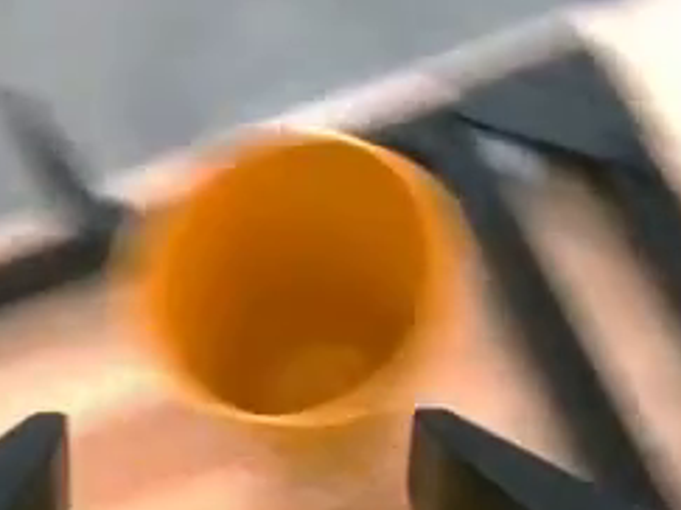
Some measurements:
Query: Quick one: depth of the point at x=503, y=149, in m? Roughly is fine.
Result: 0.38 m
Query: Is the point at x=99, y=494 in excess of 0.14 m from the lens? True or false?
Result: True
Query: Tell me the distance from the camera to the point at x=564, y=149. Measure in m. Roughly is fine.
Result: 0.37 m
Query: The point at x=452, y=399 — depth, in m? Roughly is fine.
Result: 0.34 m
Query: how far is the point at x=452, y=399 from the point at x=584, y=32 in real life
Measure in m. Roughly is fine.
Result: 0.16 m
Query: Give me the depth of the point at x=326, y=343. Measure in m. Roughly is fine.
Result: 0.35 m
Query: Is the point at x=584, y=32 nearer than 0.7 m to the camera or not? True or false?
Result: True
